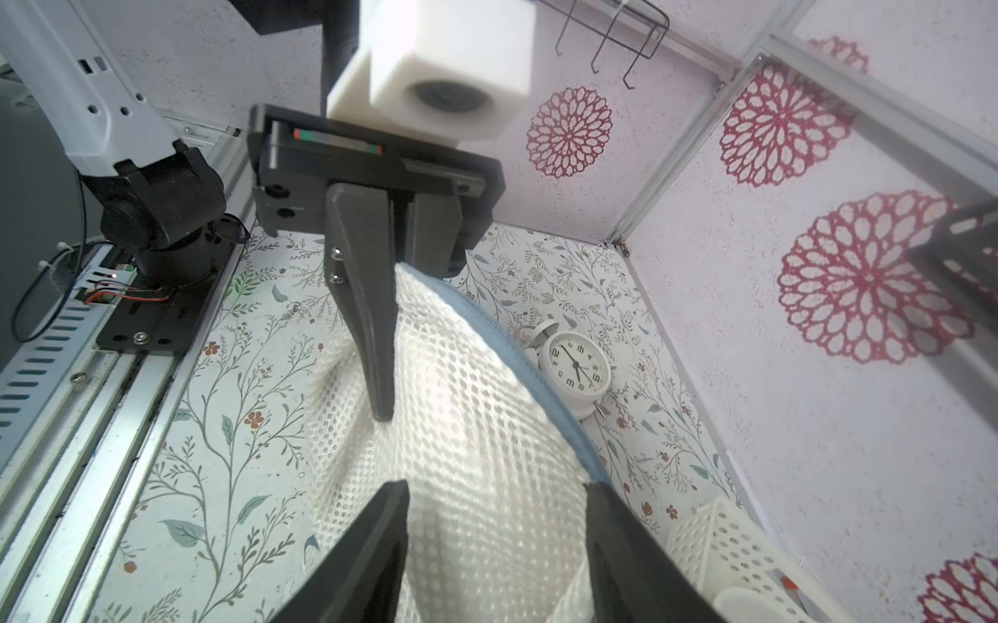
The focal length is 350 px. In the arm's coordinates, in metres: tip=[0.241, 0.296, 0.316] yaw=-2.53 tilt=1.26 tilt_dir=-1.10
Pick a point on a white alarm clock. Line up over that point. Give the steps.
White alarm clock: pixel (573, 364)
Going straight down, the gripper lands at: (492, 507)
Gap right in the image: about 0.220 m
Gap up in the image: about 0.258 m
Image right, in the arm's axes = (cos(yaw), sin(yaw)) = (cos(-2.53), sin(-2.53)) = (-0.819, -0.574)
Image up, in the arm's axes = (-sin(yaw), cos(yaw)) = (0.574, -0.819)
Move = gap right * image right + gap up * image up = 0.220 * (-0.819, -0.574) + 0.258 * (0.574, -0.819) = (-0.032, -0.338) m
Goal = tip + move = (0.241, 0.296) + (-0.032, -0.338) = (0.209, -0.042) m
Distance to move = sqrt((-0.032)^2 + (-0.338)^2) = 0.340 m
Lined up before the move (within 0.02 m)? 0.340 >= 0.02, so no
